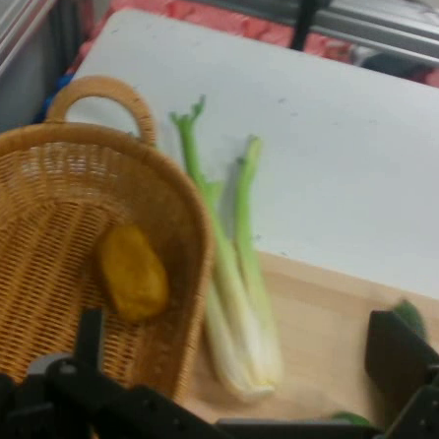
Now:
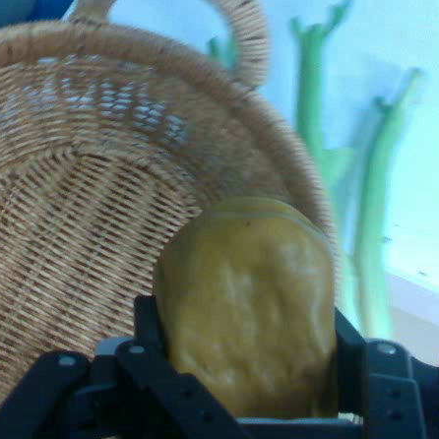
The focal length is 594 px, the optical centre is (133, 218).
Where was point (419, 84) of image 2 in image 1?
[258, 144]
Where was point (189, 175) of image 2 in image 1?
[127, 207]
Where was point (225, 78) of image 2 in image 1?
[135, 141]
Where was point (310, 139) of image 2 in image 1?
[195, 177]
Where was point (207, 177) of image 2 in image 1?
[136, 206]
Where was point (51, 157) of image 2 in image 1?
[41, 207]
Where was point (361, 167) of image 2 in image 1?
[232, 194]
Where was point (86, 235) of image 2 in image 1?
[68, 247]
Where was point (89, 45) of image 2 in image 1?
[57, 136]
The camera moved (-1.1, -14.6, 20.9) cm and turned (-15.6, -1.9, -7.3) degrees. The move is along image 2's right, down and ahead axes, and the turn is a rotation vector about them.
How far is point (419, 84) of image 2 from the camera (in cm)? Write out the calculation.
In image 1: (258, 144)
Lens distortion: small
With the camera's turn undone = (258, 144) rotated by (15.6, 1.9, 7.3) degrees = (309, -12)
Parallax in x = 309 - 419 = -110 px
Pixels from centre = 309 - 133 = 176 px
Depth = (focal length * move right - pixels from centre * move ahead) / parallax = (594 * (-1.1) - 176 * 20.9) / (-110) = (-653.4 - 3678.4) / (-110) = -4331.8 / (-110) = 39.4 cm
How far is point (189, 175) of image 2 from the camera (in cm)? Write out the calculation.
In image 1: (127, 207)
Lens distortion: small
With the camera's turn undone = (127, 207) rotated by (15.6, 1.9, 7.3) degrees = (159, 41)
Parallax in y = 41 - 175 = -134 px
Pixels from centre = 41 - 218 = -177 px
Depth = (focal length * move down - pixels from centre * move ahead) / parallax = (594 * (-14.6) - (-177) * 20.9) / (-134) = (-8672.4 - (-3699.3)) / (-134) = -4973.1 / (-134) = 37.1 cm
